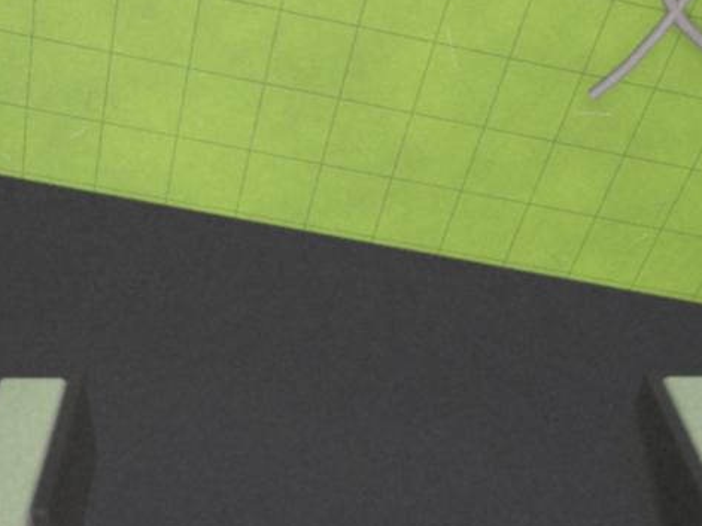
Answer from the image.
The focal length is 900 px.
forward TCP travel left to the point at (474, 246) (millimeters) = 294
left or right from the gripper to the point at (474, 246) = right
